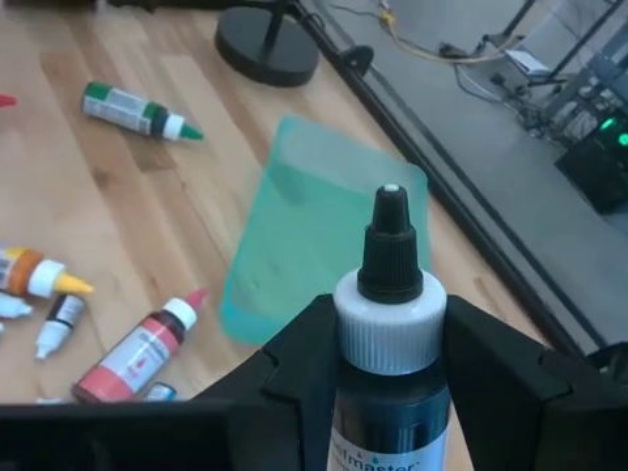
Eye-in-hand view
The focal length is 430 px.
[request] gripper stays still: does the scattered bottles at (5, 262) need to go right to line up with it?
[reply] Yes.
[request] Horizontally in the photo, is the path from the scattered bottles at (5, 262) to the tray at (319, 223) to the right or to the left?
[reply] Right.
[request] Hey, can you tell me whether the tray at (319, 223) is closer to the camera or farther from it than the white cap at (387, 314)?
[reply] Farther.
[request] The white cap at (387, 314) doesn't move. Which way, right or left, does the scattered bottles at (5, 262) need to travel in the image to reach it?
[reply] Right.
[request] Would getting the tray at (319, 223) to the scattered bottles at (5, 262) involve moving it closer to the camera or farther from the camera?
[reply] Closer.
[request] In the image, does the tray at (319, 223) appear up or down from the white cap at (387, 314)?
[reply] Up.
